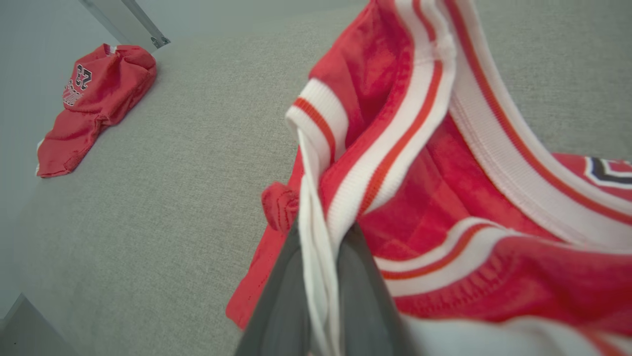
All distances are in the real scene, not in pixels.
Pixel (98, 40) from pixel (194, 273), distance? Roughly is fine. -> ~0.94 metres
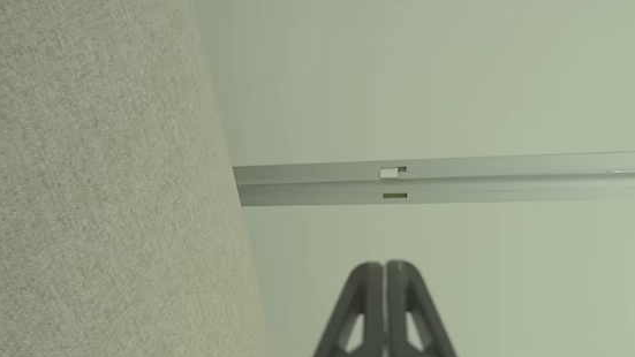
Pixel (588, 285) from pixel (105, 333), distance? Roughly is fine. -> ~0.65 metres
